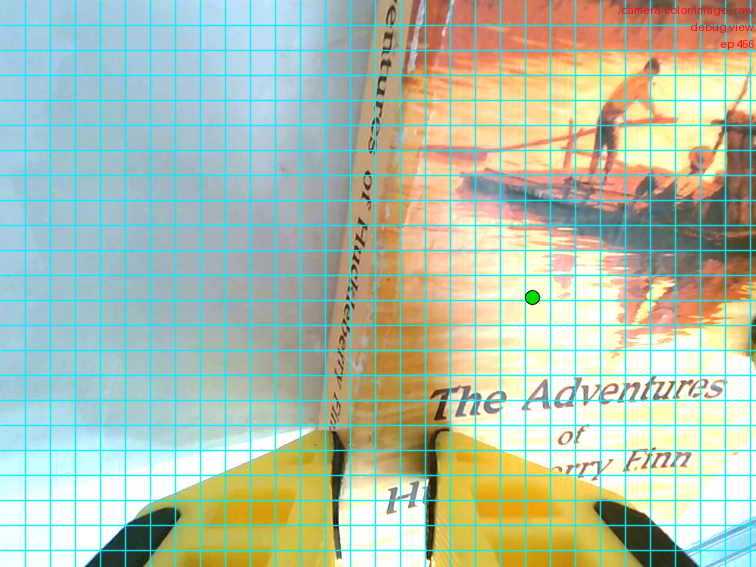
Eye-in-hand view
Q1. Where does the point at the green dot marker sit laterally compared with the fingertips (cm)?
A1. 2.4 to the right

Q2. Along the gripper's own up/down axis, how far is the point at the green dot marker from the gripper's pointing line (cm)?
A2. 3.7 up

